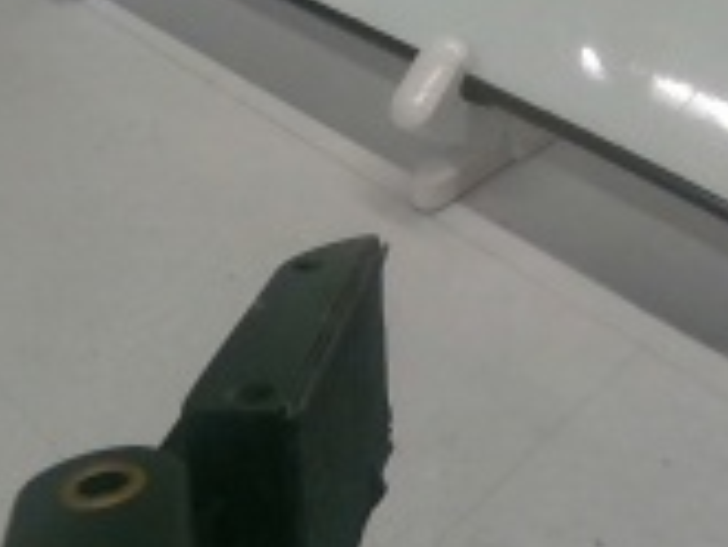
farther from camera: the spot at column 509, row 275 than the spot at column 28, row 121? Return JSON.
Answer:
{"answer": false}
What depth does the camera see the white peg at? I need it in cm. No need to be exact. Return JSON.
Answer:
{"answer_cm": 21}
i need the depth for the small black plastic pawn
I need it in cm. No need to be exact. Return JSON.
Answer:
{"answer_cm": null}
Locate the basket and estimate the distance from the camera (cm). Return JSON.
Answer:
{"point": null, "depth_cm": null}
